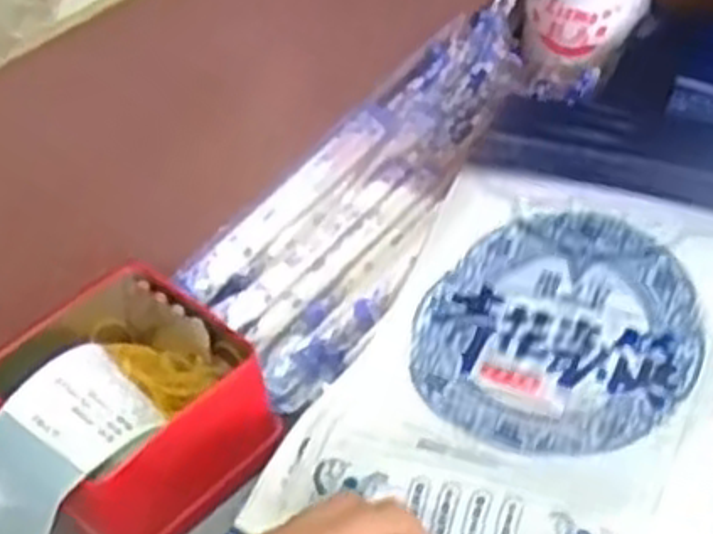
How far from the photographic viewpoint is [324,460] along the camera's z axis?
0.470m

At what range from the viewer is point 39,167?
19.11 inches

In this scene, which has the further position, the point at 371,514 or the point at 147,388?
the point at 147,388

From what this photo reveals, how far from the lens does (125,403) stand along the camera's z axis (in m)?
0.484

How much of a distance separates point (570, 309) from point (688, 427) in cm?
7.9

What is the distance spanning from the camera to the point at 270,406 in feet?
1.729

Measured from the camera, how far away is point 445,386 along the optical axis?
0.495m

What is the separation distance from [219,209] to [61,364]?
0.118 m

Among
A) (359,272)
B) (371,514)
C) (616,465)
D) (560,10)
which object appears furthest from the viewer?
(560,10)

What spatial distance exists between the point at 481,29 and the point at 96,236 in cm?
25.2

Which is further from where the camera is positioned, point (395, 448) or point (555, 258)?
point (555, 258)

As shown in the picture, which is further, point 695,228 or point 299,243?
point 299,243

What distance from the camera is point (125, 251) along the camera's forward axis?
538 millimetres

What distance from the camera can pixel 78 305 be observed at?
52.9 centimetres

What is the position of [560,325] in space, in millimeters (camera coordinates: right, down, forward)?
(91, 26, 508)

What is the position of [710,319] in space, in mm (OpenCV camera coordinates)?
(152, 22, 488)

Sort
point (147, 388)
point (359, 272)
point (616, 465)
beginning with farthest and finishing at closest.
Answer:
1. point (359, 272)
2. point (147, 388)
3. point (616, 465)

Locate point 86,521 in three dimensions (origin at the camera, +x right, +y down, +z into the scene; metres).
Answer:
(-0.108, 0.102, 0.458)

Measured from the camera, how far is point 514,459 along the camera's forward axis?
1.495 ft

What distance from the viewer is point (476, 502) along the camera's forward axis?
434 mm

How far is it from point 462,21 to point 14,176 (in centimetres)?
27.5

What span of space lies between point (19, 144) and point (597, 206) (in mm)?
260

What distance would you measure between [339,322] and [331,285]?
29 millimetres
